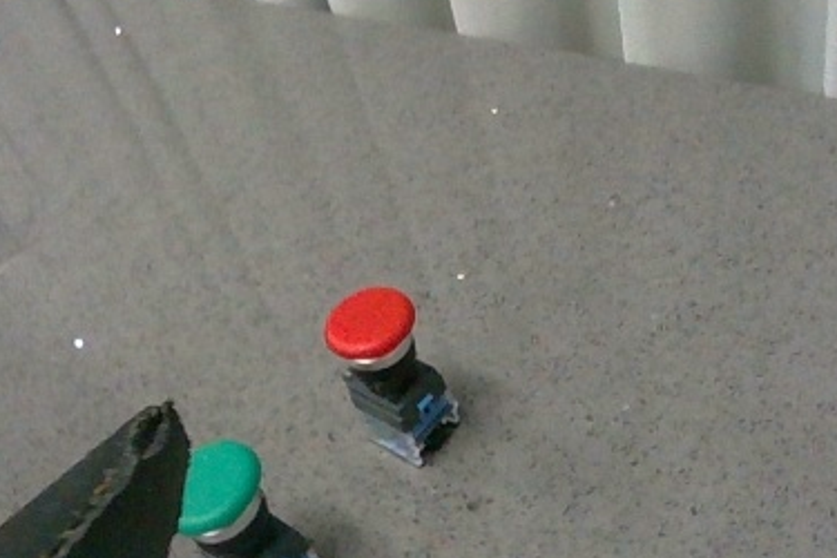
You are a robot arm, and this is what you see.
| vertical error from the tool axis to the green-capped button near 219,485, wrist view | down: 16.6 cm |
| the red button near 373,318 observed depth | 35.4 cm |
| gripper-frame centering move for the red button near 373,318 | left: 4.0 cm and down: 13.9 cm |
